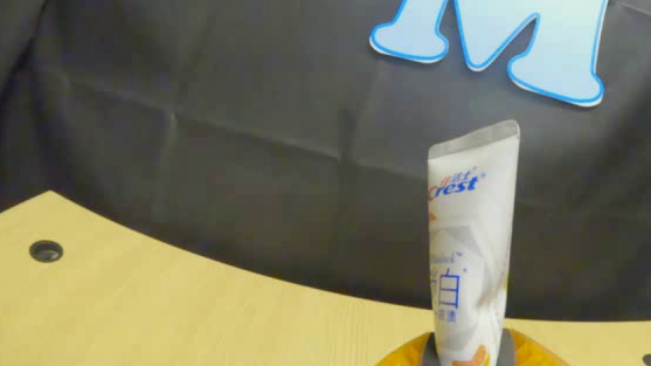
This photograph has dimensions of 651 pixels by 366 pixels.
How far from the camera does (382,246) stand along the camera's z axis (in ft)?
2.19

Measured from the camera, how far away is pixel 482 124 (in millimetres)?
587

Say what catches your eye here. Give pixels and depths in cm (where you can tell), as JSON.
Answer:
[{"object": "toothpaste tube", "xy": [471, 250], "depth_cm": 9.9}, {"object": "pale wooden tabletop", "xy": [165, 344]}]

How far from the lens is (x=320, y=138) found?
0.66 m

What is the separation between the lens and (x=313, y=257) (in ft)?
2.28

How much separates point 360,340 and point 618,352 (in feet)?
1.37

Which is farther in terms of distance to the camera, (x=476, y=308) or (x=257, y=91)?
(x=257, y=91)

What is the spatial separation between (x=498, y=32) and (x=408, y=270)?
52.1 cm

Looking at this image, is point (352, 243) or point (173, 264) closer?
point (173, 264)

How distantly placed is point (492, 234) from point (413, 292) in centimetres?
62.6

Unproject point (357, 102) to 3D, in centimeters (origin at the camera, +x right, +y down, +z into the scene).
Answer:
(5.1, -15.8, 64.0)

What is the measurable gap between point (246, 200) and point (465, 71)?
0.47 meters

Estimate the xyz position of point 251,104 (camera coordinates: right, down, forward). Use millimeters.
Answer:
(-142, -155, 666)

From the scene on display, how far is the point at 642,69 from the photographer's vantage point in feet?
1.59

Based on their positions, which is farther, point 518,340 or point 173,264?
point 173,264

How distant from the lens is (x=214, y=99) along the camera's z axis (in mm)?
674

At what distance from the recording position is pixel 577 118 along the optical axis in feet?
1.77

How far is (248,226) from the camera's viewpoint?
70.3 cm
